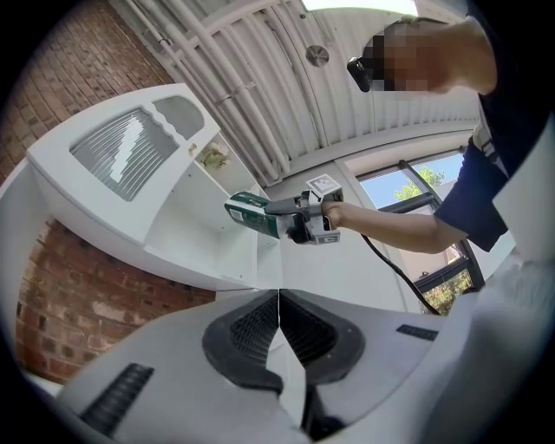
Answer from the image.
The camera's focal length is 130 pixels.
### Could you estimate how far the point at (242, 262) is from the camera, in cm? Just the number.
56.0

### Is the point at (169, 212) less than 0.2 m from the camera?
Nope

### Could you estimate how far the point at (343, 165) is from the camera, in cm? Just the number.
148.5

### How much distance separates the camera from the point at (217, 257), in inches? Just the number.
25.1

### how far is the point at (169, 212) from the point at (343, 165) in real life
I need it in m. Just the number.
1.781

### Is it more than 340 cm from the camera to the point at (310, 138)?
Nope

